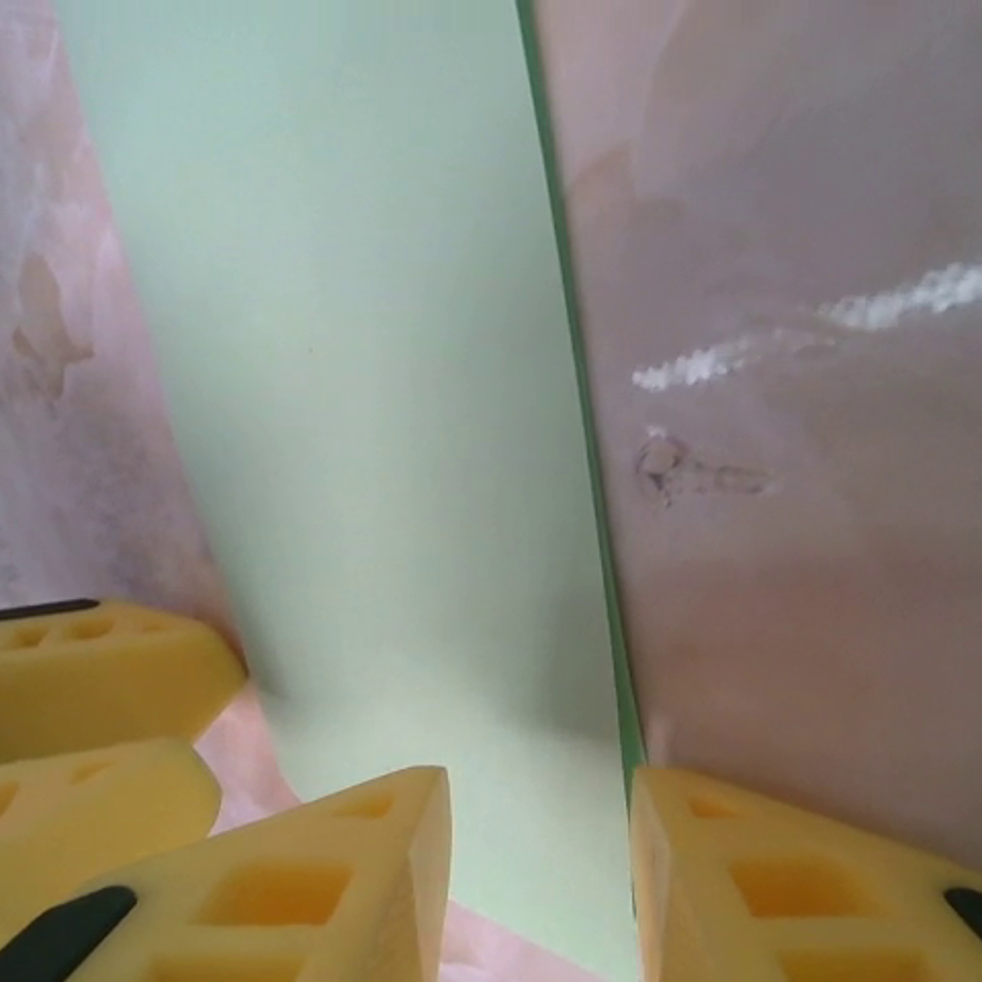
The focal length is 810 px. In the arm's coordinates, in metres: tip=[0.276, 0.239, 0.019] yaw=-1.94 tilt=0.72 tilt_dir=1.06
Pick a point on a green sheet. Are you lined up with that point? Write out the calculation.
Green sheet: at (326, 185)
Going straight down, the gripper lands at: (594, 762)
Offset right in the picture ≈ -0.041 m
Offset up in the picture ≈ 0.068 m
Picture right, in the arm's axes = (cos(yaw), sin(yaw)) = (cos(-1.94), sin(-1.94)) = (-0.361, -0.933)
Picture up, in the arm's axes = (-sin(yaw), cos(yaw)) = (0.933, -0.361)
Move = offset right * picture right + offset up * picture up = -0.041 * (-0.361, -0.933) + 0.068 * (0.933, -0.361) = (0.078, 0.014) m
Goal = tip + move = (0.276, 0.239) + (0.078, 0.014) = (0.354, 0.253) m
Length of the move = sqrt(0.078^2 + 0.014^2) = 0.079 m
Lined up (within 0.02 m)? 0.079 >= 0.02, so no
